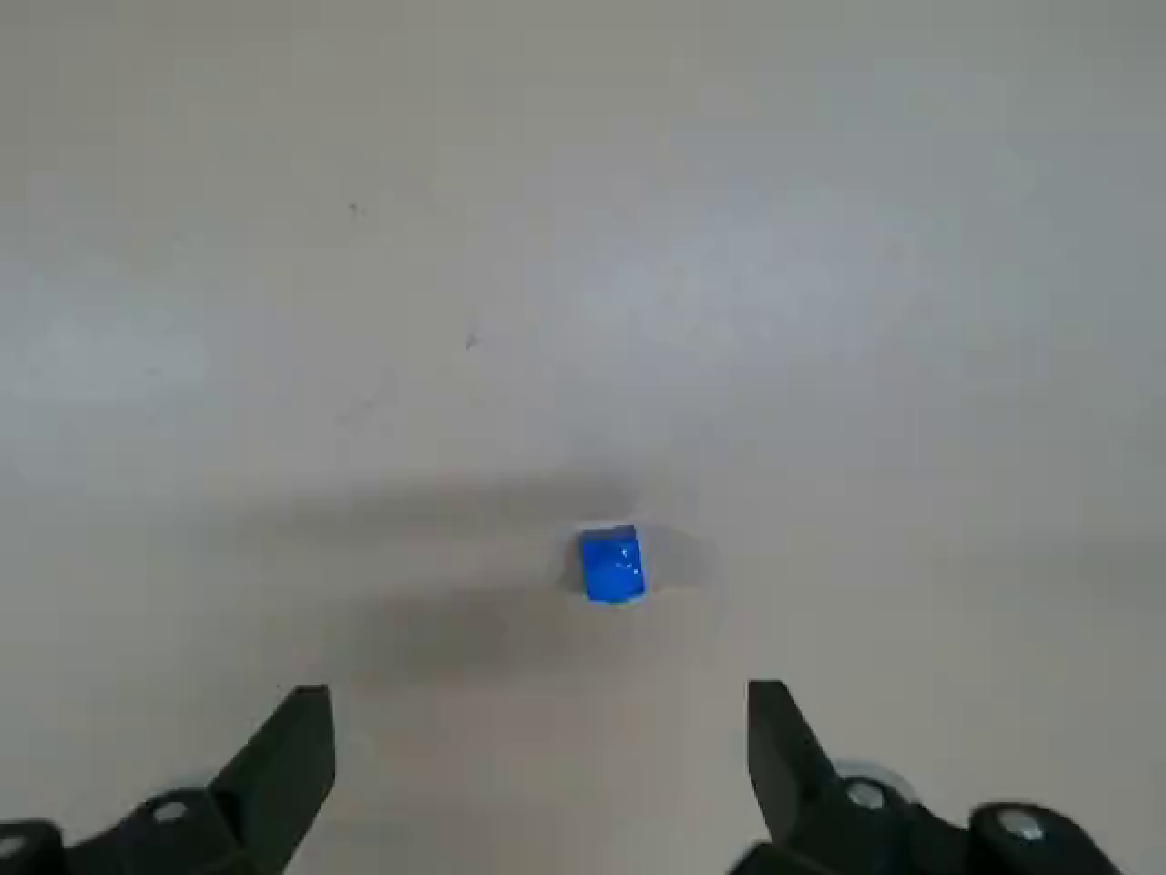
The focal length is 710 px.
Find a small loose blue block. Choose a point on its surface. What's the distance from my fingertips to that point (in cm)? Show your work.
Where the fingertips would meet: at (546, 688), depth ≈ 15.6 cm
Small loose blue block: at (613, 566), depth ≈ 35.6 cm
Forward = object depth - fingertip depth = 35.6 - 15.6 = 20.0 cm
Right of the fingertips ≈ 2.2 cm
Down from the fingertips ≈ 0.9 cm
Distance = √(forward² + right² + down²) = √(20.0² + 2.2² + 0.9²) = 20.1 cm
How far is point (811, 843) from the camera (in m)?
0.087
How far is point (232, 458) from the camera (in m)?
0.401
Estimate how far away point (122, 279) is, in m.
0.394
